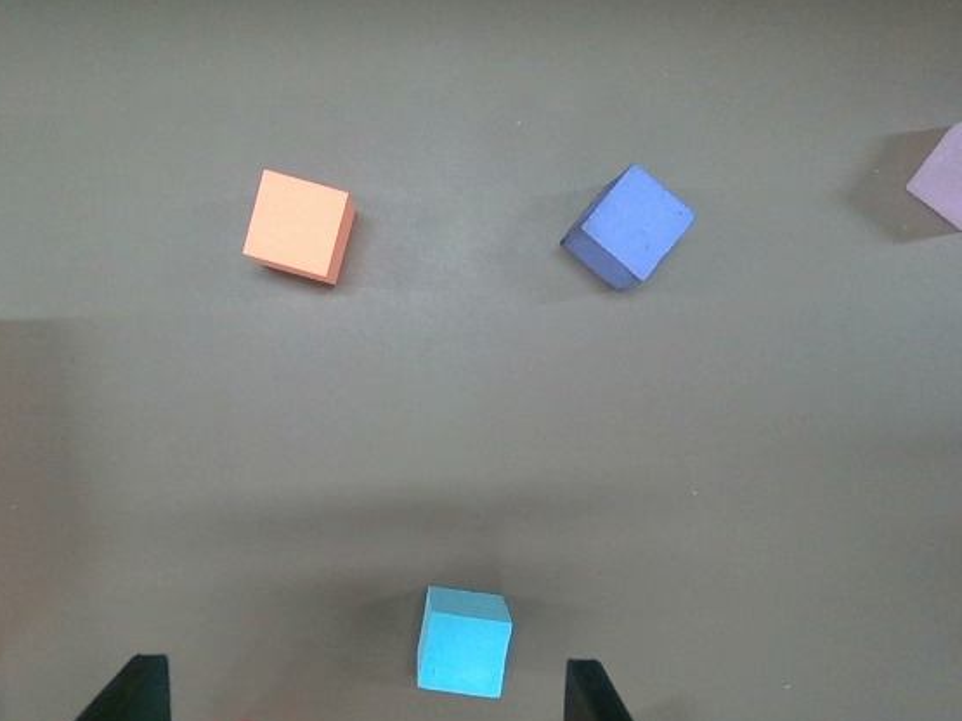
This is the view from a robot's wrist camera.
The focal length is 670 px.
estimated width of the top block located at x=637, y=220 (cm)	7.3
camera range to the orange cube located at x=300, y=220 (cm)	45.1
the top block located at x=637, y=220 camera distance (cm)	45.8
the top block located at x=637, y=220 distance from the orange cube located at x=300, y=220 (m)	0.229
